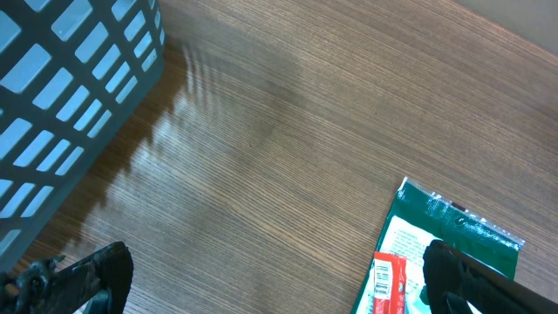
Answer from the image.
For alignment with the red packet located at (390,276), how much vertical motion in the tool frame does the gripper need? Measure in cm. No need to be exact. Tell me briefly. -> Nudge it 15 centimetres down.
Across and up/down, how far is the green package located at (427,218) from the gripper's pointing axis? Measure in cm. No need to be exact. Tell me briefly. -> Move 15 centimetres right and 11 centimetres down.
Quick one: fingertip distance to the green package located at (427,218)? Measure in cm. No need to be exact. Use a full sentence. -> The fingertips are 25 centimetres from the green package located at (427,218).
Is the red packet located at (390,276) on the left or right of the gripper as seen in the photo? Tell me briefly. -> Going by the photo, right.
